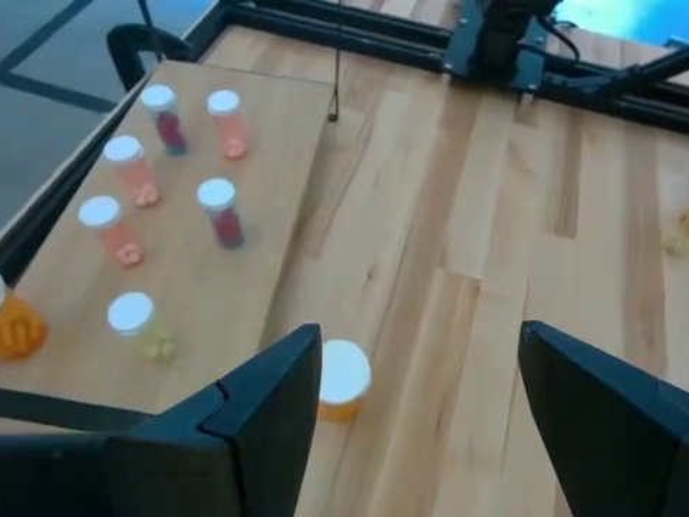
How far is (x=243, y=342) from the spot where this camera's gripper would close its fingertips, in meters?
0.267

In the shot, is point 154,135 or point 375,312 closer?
point 375,312

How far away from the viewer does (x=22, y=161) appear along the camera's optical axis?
5.343ft

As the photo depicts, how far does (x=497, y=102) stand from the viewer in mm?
577

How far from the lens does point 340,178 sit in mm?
503

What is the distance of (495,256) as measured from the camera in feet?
1.484

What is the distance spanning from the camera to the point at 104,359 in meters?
0.346

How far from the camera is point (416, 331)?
1.340ft

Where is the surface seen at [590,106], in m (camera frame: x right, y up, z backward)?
(0.313, 0.193, -0.568)

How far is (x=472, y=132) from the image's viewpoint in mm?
547

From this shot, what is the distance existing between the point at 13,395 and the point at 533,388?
0.674 ft

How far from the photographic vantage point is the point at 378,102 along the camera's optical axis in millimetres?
572

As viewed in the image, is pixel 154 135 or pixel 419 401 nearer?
pixel 419 401

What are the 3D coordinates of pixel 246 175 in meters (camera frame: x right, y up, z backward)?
(-0.091, 0.077, -0.444)

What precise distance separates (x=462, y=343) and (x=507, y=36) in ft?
1.226

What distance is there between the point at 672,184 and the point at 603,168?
0.081 m

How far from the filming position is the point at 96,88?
1837 millimetres

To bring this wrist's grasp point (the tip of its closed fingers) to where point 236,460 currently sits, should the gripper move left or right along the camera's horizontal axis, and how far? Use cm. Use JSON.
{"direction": "left", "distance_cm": 3.2}

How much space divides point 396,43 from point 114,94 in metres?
1.570

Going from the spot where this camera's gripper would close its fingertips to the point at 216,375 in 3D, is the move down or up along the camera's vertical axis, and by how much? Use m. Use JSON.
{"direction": "down", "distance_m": 0.064}

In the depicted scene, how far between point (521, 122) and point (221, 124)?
358 mm

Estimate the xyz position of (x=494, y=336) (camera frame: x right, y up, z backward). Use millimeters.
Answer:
(134, -70, -405)

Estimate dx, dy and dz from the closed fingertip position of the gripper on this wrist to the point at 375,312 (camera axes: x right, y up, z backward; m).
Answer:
(0.010, -0.028, -0.310)

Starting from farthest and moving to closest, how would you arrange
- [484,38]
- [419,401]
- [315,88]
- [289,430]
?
[484,38] → [315,88] → [419,401] → [289,430]

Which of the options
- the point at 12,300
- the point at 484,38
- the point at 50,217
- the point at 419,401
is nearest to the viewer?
the point at 12,300

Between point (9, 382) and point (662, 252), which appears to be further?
point (662, 252)

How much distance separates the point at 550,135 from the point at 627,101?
11.9 cm
